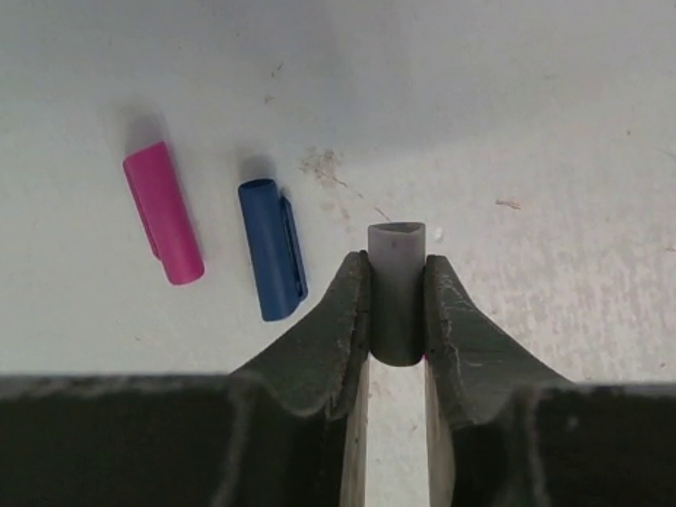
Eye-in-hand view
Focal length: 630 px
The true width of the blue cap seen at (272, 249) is 1.4 centimetres.
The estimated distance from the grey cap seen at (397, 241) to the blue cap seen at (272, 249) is 6.3 centimetres.
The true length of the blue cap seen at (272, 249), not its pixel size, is 4.1 centimetres.
